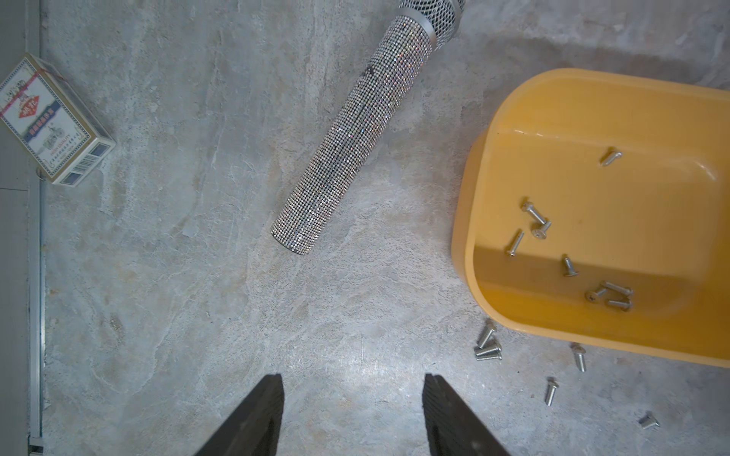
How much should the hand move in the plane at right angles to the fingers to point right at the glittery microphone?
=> Correction is 49 mm right and 133 mm up.
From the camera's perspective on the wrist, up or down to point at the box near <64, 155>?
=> Head up to aim at the box.
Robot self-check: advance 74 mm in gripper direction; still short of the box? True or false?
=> true
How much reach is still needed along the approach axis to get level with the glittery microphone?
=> About 164 mm along the axis.
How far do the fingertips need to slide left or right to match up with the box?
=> Looks like 252 mm left.
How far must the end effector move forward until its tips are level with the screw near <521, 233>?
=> Something like 141 mm.
